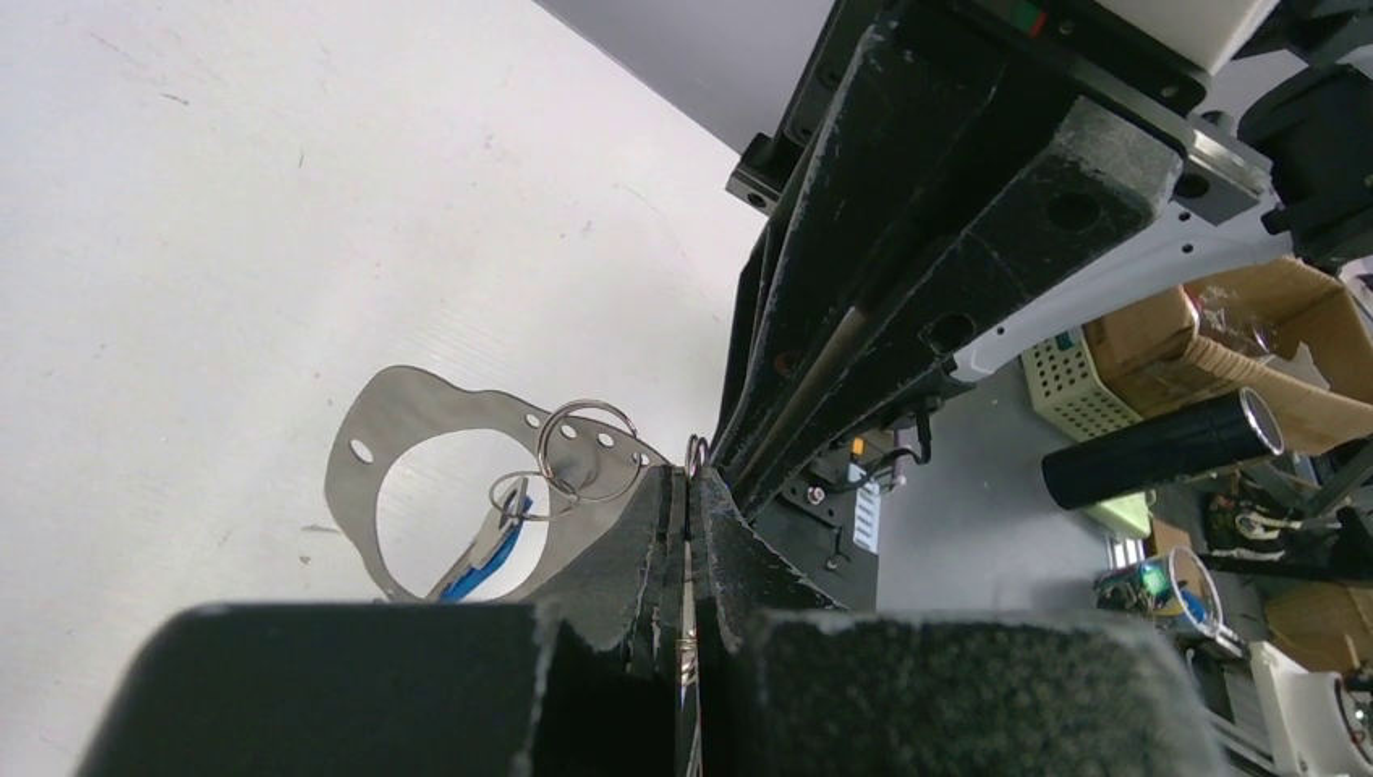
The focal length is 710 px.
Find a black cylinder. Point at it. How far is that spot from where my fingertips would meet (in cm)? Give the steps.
Where the fingertips would meet: at (689, 481), depth ≈ 14.9 cm
Black cylinder: at (1223, 433), depth ≈ 67.0 cm
Ahead = object depth − fingertip depth = 67.0 − 14.9 = 52.1 cm
Right of the fingertips ≈ 50.9 cm
Down from the fingertips ≈ 1.9 cm
Total distance = √(ahead² + right² + down²) = √(52.1² + 50.9² + 1.9²) = 72.9 cm
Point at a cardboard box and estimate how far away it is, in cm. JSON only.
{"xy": [1164, 368], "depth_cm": 72.5}
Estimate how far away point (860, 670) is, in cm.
3.2
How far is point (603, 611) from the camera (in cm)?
7.3
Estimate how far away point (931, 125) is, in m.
0.118
